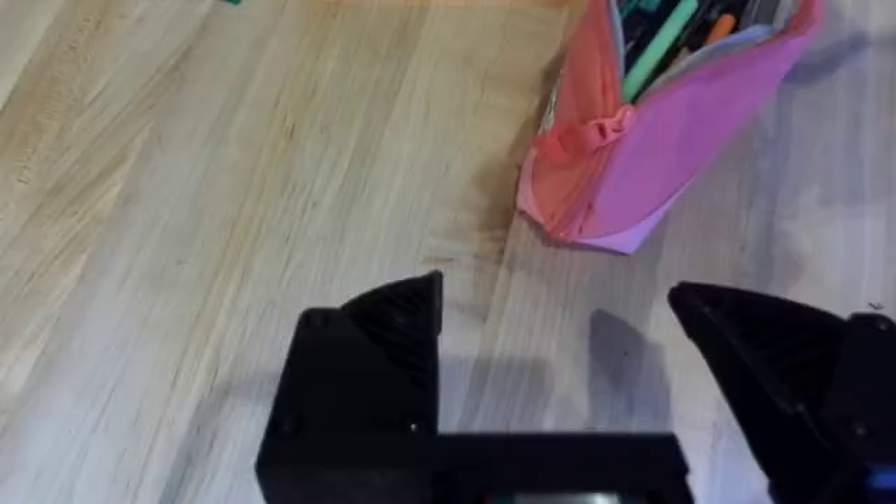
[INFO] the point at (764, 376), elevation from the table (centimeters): 16
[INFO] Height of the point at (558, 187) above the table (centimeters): 4
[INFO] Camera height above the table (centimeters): 29
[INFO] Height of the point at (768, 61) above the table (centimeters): 8
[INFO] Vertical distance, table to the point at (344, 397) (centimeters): 21
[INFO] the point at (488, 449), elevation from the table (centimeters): 22
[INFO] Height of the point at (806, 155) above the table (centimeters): 0
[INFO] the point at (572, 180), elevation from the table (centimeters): 6
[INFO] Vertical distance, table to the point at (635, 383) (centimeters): 0
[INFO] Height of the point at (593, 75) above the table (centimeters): 9
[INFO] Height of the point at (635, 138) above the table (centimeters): 8
